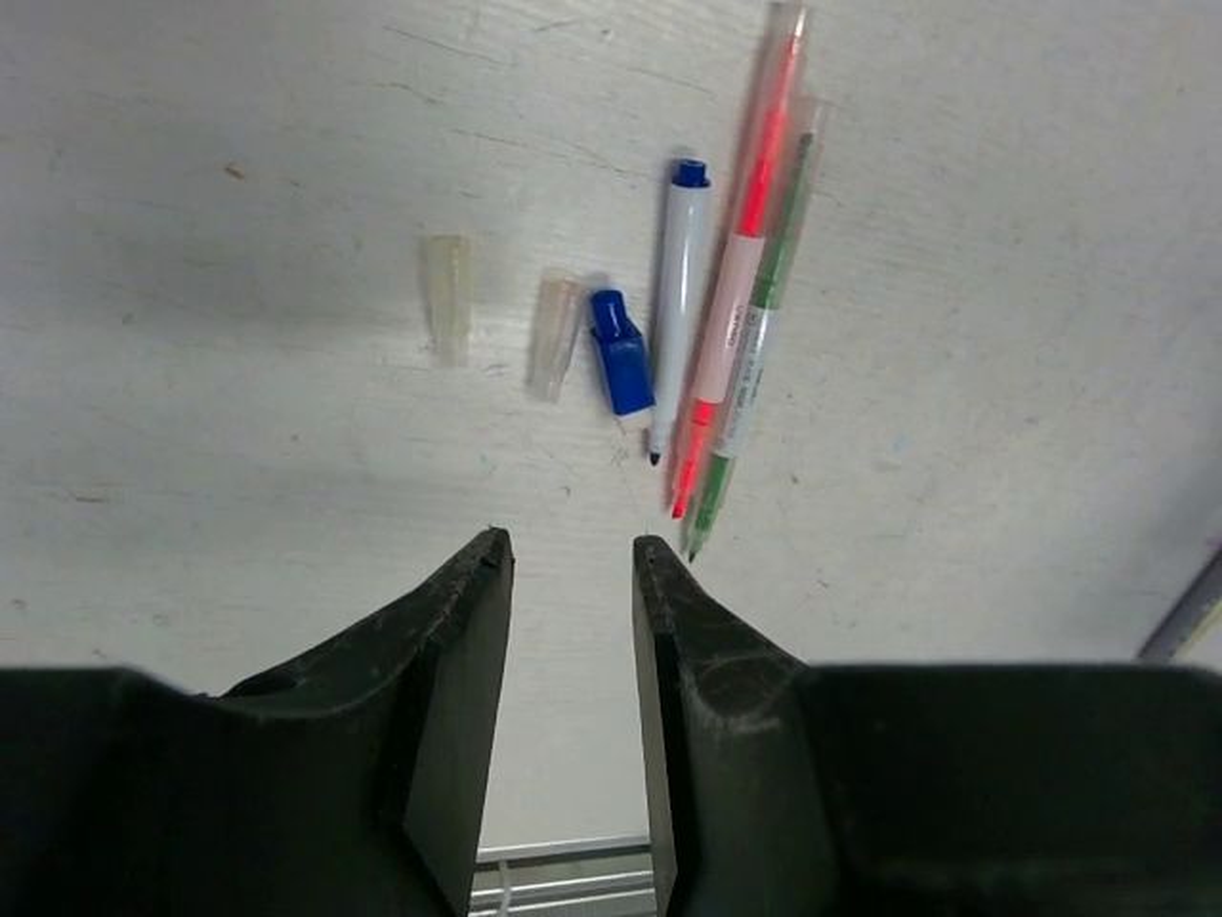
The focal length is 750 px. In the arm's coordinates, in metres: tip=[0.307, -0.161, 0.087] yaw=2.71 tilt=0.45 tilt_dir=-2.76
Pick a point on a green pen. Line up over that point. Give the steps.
Green pen: at (778, 256)
Going straight down, the gripper lands at: (496, 392)
Offset right in the picture ~ 0.077 m
Offset up in the picture ~ 0.033 m
Picture right, in the arm's axes = (cos(yaw), sin(yaw)) = (cos(2.71), sin(2.71)) = (-0.908, 0.418)
Picture up, in the arm's axes = (-sin(yaw), cos(yaw)) = (-0.418, -0.908)
Move = offset right * picture right + offset up * picture up = 0.077 * (-0.908, 0.418) + 0.033 * (-0.418, -0.908) = (-0.084, 0.002) m
New position = tip + move = (0.307, -0.161) + (-0.084, 0.002) = (0.223, -0.159) m
Length of the move = sqrt((-0.084)**2 + 0.002**2) = 0.084 m
Lined up before moving (within 0.02 m)? 0.084 >= 0.02, so no
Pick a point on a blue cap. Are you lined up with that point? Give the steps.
Blue cap: at (621, 344)
Going straight down, the gripper lands at: (496, 392)
Offset right in the picture ~ 0.031 m
Offset up in the picture ~ 0.016 m
Picture right, in the arm's axes = (cos(yaw), sin(yaw)) = (cos(2.71), sin(2.71)) = (-0.908, 0.418)
Picture up, in the arm's axes = (-sin(yaw), cos(yaw)) = (-0.418, -0.908)
Move = offset right * picture right + offset up * picture up = 0.031 * (-0.908, 0.418) + 0.016 * (-0.418, -0.908) = (-0.035, -0.002) m
New position = tip + move = (0.307, -0.161) + (-0.035, -0.002) = (0.272, -0.163) m
Length of the move = sqrt((-0.035)**2 + (-0.002)**2) = 0.035 m
Lined up (within 0.02 m)? 0.035 >= 0.02, so no
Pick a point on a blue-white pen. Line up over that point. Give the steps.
Blue-white pen: at (684, 243)
Going straight down, the gripper lands at: (496, 392)
Offset right in the picture ~ 0.049 m
Offset up in the picture ~ 0.040 m
Picture right, in the arm's axes = (cos(yaw), sin(yaw)) = (cos(2.71), sin(2.71)) = (-0.908, 0.418)
Picture up, in the arm's axes = (-sin(yaw), cos(yaw)) = (-0.418, -0.908)
Move = offset right * picture right + offset up * picture up = 0.049 * (-0.908, 0.418) + 0.040 * (-0.418, -0.908) = (-0.061, -0.016) m
New position = tip + move = (0.307, -0.161) + (-0.061, -0.016) = (0.246, -0.177) m
Length of the move = sqrt((-0.061)**2 + (-0.016)**2) = 0.063 m
Lined up before moving (within 0.02 m)? 0.063 >= 0.02, so no
